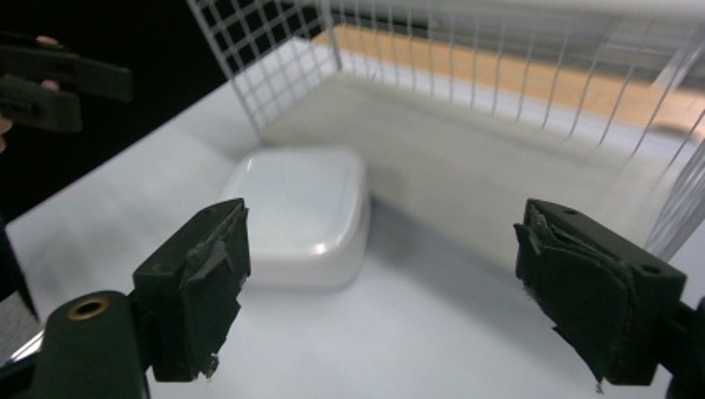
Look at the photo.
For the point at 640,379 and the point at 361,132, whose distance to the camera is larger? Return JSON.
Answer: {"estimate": "point at 361,132"}
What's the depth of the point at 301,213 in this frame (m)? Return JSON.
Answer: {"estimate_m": 0.278}
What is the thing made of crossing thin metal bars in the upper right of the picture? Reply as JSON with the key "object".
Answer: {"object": "wire basket"}
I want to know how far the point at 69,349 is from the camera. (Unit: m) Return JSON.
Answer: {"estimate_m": 0.054}
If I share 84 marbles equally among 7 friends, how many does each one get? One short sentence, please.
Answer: Each friend gets 12 marbles.
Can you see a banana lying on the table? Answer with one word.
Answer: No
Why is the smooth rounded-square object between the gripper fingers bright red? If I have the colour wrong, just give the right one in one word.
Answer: White
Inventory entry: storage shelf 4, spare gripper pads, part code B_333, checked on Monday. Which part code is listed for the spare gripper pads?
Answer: Part code B_333
